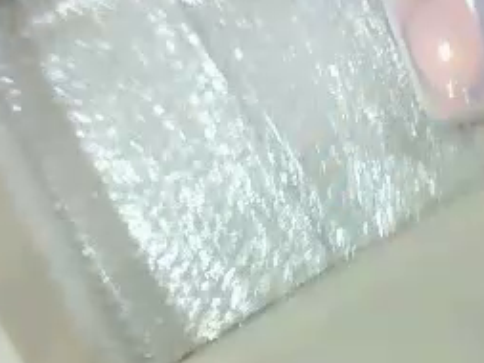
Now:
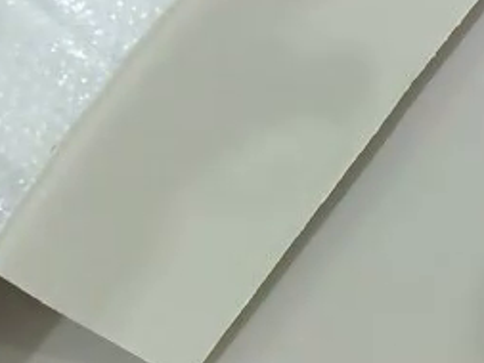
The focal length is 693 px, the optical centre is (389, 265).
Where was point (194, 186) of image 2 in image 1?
out of view
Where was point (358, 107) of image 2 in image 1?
out of view
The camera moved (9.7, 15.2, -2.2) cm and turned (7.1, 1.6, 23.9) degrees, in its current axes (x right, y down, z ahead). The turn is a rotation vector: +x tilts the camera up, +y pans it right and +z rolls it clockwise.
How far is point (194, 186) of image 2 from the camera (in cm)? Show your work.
Match in image 1: out of view, so can't triangulate
Estimated depth ≈ 32.6 cm
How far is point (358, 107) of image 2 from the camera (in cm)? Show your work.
Match in image 1: out of view, so can't triangulate
Estimated depth ≈ 36.3 cm
